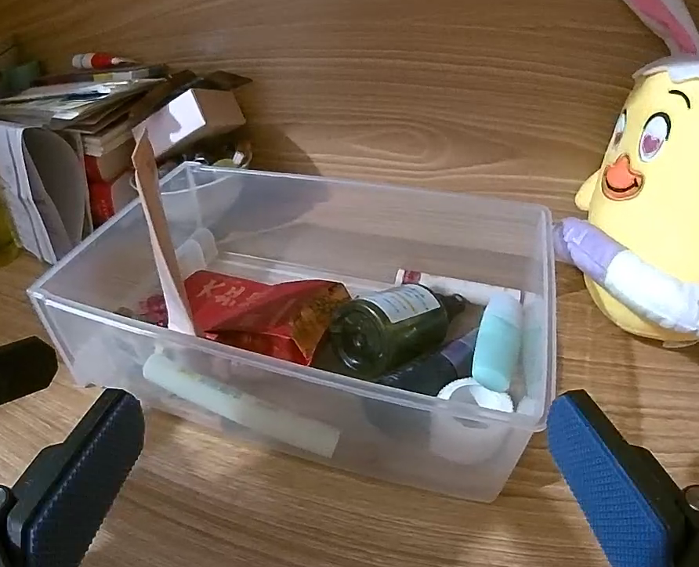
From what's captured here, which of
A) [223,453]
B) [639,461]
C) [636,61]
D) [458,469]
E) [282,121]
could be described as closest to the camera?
[639,461]

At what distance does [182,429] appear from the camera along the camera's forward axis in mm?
248

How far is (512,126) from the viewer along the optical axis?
357 mm

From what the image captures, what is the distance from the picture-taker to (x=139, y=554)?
0.19m

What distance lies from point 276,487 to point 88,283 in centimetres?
16.1

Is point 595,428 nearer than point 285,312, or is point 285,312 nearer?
point 595,428

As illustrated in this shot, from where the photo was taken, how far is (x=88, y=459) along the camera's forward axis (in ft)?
0.26

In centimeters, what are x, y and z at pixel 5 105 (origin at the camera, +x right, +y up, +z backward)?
(-32.0, 16.2, -34.5)

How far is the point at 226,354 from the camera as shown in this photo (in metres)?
0.19

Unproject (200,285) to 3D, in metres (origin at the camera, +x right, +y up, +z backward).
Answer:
(-0.103, -0.002, -0.326)

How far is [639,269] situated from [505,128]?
187mm

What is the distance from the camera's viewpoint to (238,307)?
0.957 feet

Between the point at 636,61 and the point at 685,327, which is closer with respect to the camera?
the point at 685,327

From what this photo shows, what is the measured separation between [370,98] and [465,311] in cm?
19.8

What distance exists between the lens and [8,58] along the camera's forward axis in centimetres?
41.3

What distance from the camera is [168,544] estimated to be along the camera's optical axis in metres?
0.19

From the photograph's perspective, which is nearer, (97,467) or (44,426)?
(97,467)

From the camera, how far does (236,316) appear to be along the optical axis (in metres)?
0.28

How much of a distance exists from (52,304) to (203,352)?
0.10 meters

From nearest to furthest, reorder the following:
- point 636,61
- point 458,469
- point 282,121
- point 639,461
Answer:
point 639,461, point 458,469, point 636,61, point 282,121

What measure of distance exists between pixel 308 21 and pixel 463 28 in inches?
4.95

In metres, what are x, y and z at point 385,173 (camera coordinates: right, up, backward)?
(0.031, 0.096, -0.415)

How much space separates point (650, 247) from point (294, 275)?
0.790 feet
